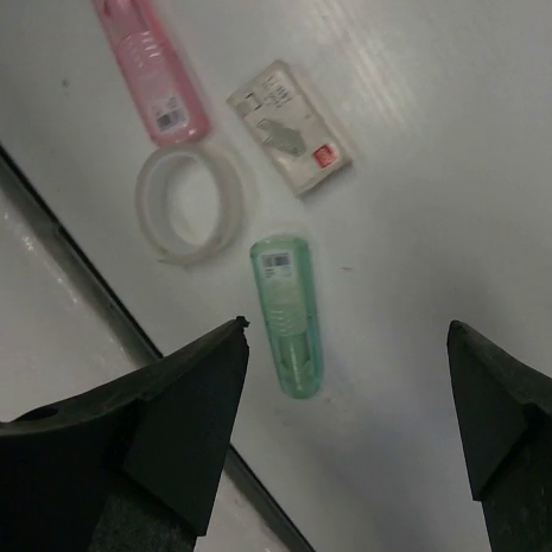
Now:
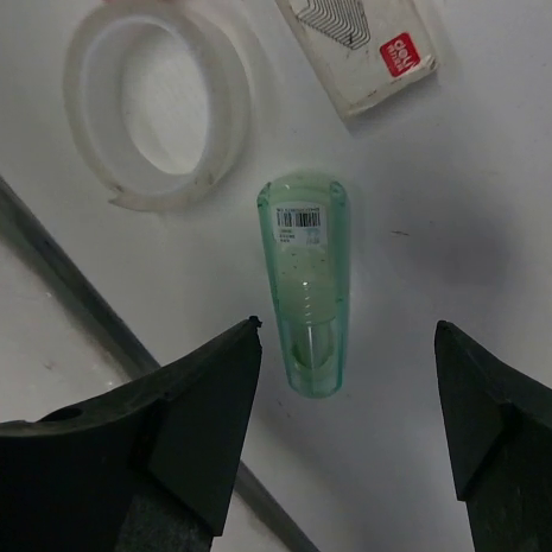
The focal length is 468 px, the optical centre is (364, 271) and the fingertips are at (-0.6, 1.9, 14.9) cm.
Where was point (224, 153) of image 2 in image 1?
[227, 225]
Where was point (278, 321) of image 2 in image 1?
[269, 338]
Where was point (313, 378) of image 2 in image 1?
[296, 380]
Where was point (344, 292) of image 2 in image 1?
[313, 312]
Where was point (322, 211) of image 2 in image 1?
[290, 254]
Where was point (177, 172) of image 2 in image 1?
[199, 242]
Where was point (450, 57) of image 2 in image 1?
[358, 154]
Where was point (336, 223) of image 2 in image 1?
[300, 261]
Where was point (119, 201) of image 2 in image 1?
[164, 259]
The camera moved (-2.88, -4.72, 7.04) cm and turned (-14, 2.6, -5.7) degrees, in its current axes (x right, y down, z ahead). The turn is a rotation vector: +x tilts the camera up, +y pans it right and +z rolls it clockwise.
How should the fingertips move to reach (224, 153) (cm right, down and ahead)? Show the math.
In image 1: (227, 225)
Lens distortion: small
Corrected for the turn = (227, 225) rotated by (14, -2.6, 5.7) degrees = (206, 87)
Disparity in y = 87 - 153 = -66 px
Pixels from centre = 87 - 271 = -184 px
Depth = (focal length * move down - pixels from centre * move ahead) / disparity = (468 * (-4.72) - (-184) * 7.04) / (-66) = (-2208.96 - (-1295.36)) / (-66) = -913.6 / (-66) = 13.8 cm
Right of the camera = (x - centre x) * depth / focal length = (224 - 364) * 13.8 / 468 = -4.1 cm
Down from the camera = (y - centre y) * depth / focal length = (153 - 271) * 13.8 / 468 = -3.5 cm
Offset = (right, down, depth) - fingertips = (-4.1, -3.5, 13.8) - (-0.6, 1.9, 14.9) = (-3.5, -5.4, -1.1) cm
Between the fingers? no
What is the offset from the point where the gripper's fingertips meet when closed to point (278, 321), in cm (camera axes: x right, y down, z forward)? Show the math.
In image 1: (269, 338)
Lens distortion: small
Corrected for the turn = (269, 338) rotated by (14, -2.6, 5.7) degrees = (246, 212)
Disparity in y = 212 - 321 = -109 px
Pixels from centre = 212 - 271 = -59 px
Depth = (focal length * move down - pixels from centre * move ahead) / disparity = (468 * (-4.72) - (-59) * 7.04) / (-109) = (-2208.96 - (-415.36)) / (-109) = -1793.6 / (-109) = 16.5 cm
Right of the camera = (x - centre x) * depth / focal length = (278 - 364) * 16.5 / 468 = -3.0 cm
Down from the camera = (y - centre y) * depth / focal length = (321 - 271) * 16.5 / 468 = 1.8 cm
Offset = (right, down, depth) - fingertips = (-3.0, 1.8, 16.5) - (-0.6, 1.9, 14.9) = (-2.4, -0.1, 1.6) cm
Between the fingers? maybe
